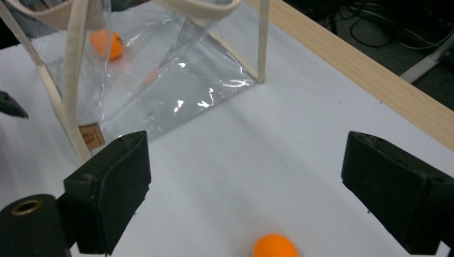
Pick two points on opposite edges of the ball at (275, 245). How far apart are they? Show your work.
Actual size: about 3.2 cm
Edges: (255, 245), (293, 245)
Apparent size = 293 - 255 = 38 px
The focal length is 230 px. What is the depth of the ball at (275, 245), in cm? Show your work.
Depth = focal length * actual size / apparent size = 230 * 3.2 / 38 = 19.4 cm
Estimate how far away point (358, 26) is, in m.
1.47
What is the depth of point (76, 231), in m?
0.06
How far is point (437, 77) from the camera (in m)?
1.25
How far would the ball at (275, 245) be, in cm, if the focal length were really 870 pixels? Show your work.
Depth = focal length * actual size / apparent size = 870 * 3.2 / 38 = 73.3 cm
